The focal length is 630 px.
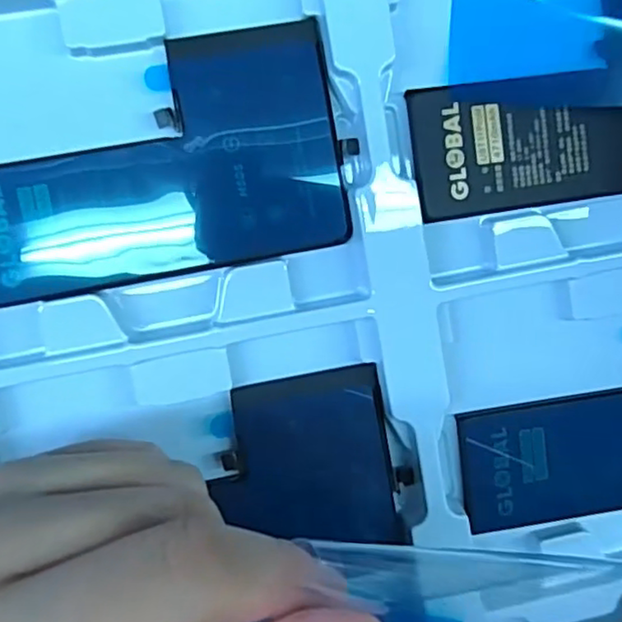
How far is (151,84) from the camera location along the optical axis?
17.6cm

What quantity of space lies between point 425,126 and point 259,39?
0.055 metres

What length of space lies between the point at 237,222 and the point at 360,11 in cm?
6.9

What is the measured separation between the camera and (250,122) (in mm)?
180

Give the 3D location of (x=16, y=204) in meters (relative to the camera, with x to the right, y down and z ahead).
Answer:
(-0.082, -0.031, 0.175)

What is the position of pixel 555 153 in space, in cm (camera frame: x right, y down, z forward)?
(7.5, -4.9, 19.2)

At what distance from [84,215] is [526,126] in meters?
0.134

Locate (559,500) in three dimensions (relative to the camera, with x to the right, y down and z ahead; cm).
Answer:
(7.9, 5.9, 20.7)

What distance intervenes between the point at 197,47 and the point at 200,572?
0.137 metres

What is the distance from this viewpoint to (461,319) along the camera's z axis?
204mm

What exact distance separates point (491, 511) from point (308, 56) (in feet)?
0.495

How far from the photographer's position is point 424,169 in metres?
0.189

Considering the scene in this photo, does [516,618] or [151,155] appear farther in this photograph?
[516,618]

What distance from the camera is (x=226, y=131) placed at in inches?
7.06

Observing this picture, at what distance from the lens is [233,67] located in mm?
179

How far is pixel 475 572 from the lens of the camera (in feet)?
0.680

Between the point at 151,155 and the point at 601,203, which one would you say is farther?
the point at 601,203

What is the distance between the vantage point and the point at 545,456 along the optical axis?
0.675 ft

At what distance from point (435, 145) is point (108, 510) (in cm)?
13.2

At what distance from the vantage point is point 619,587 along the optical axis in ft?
0.684
